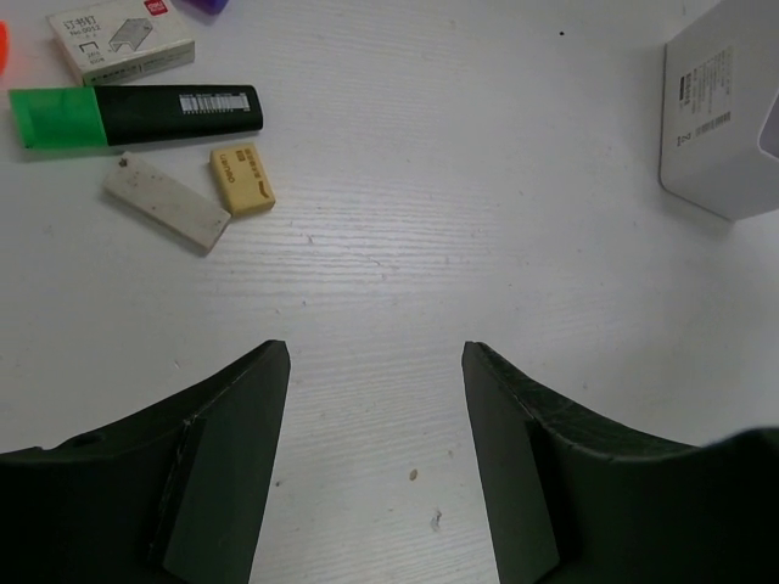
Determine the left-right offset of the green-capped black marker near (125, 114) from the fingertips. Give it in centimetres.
11.5 cm left.
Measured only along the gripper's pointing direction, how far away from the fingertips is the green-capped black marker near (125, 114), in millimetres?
118 mm.
